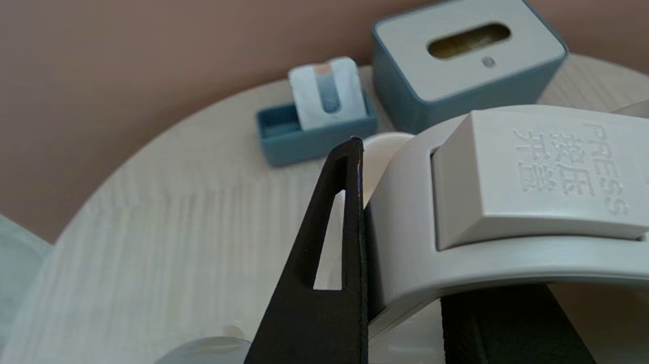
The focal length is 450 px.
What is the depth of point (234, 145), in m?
0.499
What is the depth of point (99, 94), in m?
0.512
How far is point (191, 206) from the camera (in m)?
0.458
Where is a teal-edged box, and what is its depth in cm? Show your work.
Pixel: (467, 53)
Edges: (373, 81), (556, 34)
Apparent span = sqrt((556 - 373)**2 + (81 - 34)**2) = 189 px
Physical span ~ 20.2 cm
Depth = focal length * physical span / apparent span = 450 * 20.2 / 189 = 48.1 cm
